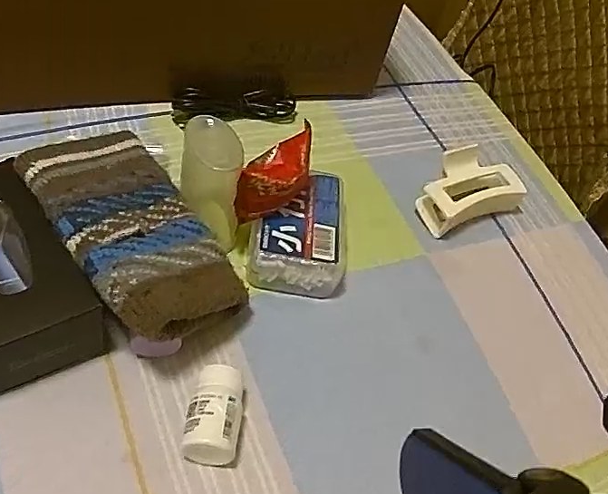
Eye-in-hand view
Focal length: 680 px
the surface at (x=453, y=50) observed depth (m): 1.150
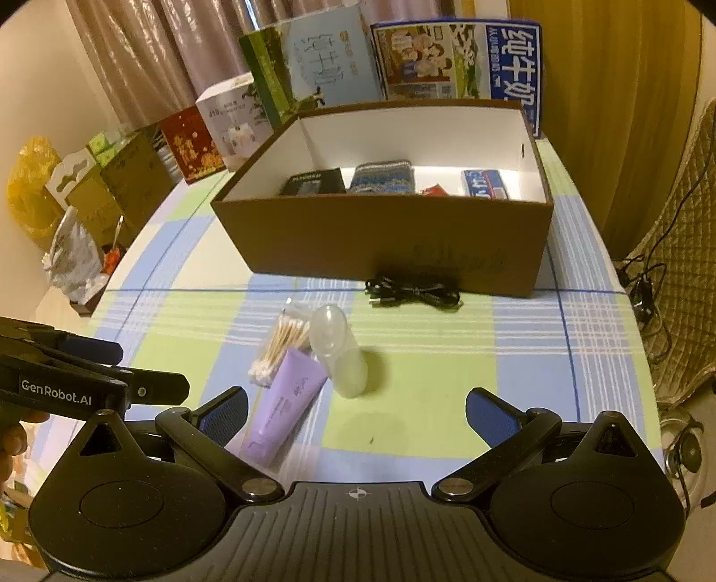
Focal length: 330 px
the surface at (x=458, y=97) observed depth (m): 0.477
